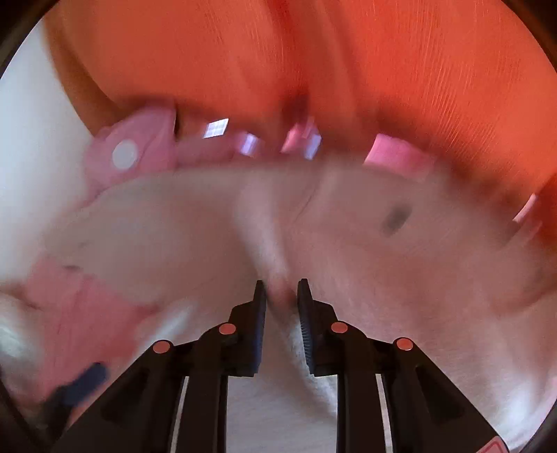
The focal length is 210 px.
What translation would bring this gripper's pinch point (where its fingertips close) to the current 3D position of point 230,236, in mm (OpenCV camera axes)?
(-41, -37, 58)

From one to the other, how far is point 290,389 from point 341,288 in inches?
3.13

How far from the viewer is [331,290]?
0.148 m

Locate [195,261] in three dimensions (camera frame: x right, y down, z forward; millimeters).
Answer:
(-69, 21, 178)

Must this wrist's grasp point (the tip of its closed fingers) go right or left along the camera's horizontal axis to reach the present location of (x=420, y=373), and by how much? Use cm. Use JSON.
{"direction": "right", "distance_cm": 5.0}

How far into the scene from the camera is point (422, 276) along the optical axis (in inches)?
5.59

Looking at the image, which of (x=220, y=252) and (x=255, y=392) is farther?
(x=220, y=252)

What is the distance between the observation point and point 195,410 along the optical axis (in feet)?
0.135

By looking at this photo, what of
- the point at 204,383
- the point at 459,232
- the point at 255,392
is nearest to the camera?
the point at 204,383

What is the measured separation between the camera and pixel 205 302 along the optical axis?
0.154 meters

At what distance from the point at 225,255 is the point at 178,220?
2.97 inches

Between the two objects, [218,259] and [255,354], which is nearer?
[255,354]

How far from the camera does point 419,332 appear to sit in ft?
0.390

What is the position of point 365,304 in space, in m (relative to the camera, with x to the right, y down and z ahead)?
(0.064, 0.048, 0.139)

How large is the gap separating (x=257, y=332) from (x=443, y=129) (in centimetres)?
28.6

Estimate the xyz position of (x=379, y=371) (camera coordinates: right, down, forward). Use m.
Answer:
(0.039, 0.051, 0.062)

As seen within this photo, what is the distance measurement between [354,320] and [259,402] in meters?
0.085

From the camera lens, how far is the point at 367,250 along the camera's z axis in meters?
0.164

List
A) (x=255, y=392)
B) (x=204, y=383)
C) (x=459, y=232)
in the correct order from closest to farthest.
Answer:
(x=204, y=383) → (x=255, y=392) → (x=459, y=232)

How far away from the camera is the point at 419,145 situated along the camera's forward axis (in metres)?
0.206

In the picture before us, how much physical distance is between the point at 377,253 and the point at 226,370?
0.144m

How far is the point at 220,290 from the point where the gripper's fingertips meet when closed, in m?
0.053

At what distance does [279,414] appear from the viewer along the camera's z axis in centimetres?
10.1

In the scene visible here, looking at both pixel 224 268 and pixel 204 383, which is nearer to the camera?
pixel 204 383

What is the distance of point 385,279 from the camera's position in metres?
0.147

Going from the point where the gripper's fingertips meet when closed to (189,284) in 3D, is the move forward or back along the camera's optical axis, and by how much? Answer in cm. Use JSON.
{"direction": "forward", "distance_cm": 3.7}

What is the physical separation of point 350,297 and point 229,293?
0.089m
